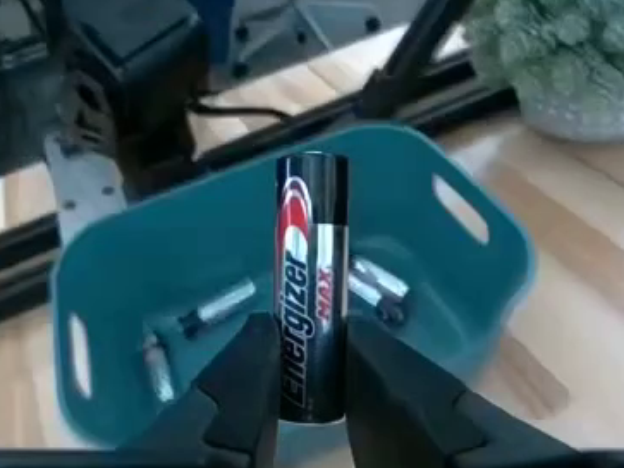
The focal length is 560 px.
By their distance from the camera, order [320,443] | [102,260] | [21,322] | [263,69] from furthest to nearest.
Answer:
1. [263,69]
2. [21,322]
3. [102,260]
4. [320,443]

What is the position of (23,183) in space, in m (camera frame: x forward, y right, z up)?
(0.466, -0.254, 0.045)

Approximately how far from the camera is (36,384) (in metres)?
0.312

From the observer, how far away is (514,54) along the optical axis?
13.75 inches

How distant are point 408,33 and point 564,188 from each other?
0.145m

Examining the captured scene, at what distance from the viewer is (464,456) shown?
0.057m

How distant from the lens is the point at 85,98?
0.305m

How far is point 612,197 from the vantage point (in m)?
0.366

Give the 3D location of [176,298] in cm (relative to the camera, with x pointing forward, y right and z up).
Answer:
(32.7, -8.2, -3.9)

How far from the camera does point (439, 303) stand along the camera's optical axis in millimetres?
314

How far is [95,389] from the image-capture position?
239 mm

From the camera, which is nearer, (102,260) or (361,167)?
(102,260)

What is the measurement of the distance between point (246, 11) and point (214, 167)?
2186mm

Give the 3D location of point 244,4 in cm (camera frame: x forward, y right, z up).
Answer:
(238.1, -29.4, 98.7)

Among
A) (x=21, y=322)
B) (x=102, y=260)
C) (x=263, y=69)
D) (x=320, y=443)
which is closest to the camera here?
(x=320, y=443)

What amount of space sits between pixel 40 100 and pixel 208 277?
2141 mm

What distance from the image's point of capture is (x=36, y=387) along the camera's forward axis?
12.20 inches

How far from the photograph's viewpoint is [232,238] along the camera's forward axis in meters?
0.321

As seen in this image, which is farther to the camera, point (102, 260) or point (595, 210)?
point (595, 210)

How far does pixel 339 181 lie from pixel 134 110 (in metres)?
0.233

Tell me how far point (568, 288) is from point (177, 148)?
0.244 metres

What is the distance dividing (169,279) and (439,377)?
0.262 m

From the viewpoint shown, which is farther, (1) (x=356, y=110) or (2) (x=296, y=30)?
(2) (x=296, y=30)
